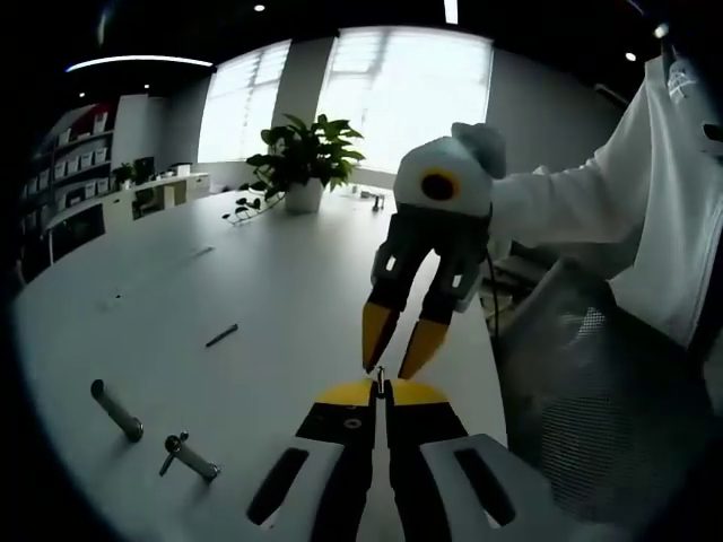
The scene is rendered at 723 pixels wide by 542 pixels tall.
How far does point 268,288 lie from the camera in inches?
13.69

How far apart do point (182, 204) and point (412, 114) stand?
7.059 ft

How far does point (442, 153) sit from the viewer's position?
0.141 meters

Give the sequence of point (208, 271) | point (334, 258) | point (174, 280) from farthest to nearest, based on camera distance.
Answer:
1. point (334, 258)
2. point (208, 271)
3. point (174, 280)

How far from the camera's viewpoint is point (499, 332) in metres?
0.322

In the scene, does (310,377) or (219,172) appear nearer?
(310,377)

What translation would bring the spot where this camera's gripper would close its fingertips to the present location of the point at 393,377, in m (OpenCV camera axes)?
(0.014, 0.050, 0.122)

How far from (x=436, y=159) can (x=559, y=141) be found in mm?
2687

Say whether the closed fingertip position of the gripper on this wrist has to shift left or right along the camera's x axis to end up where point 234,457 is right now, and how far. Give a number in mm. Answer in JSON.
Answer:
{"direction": "left", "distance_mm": 117}

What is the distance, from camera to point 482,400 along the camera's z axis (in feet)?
0.713

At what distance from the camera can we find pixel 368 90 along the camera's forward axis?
1.951 metres

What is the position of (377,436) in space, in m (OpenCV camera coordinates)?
(0.000, 0.139, 0.172)

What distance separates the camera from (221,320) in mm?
261

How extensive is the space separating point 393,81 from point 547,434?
2.745 meters

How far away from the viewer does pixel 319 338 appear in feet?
0.900

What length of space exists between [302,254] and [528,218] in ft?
1.359

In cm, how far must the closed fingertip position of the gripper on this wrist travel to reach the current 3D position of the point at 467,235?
13.0

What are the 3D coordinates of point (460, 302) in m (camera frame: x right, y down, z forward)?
(0.059, 0.019, 0.163)

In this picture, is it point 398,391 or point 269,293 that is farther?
point 269,293

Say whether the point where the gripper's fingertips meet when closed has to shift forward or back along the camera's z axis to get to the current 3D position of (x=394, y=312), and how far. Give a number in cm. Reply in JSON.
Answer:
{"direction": "forward", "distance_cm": 5.3}

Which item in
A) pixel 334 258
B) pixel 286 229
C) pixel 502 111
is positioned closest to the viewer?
pixel 334 258

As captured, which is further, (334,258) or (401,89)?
(401,89)

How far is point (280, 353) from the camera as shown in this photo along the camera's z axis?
0.783 ft

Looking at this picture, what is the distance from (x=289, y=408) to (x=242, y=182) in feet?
11.132

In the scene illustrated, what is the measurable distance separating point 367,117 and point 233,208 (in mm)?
1966

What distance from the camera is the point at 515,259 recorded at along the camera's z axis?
1.629 m

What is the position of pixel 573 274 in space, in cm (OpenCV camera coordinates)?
(25.7, -0.1, 23.5)
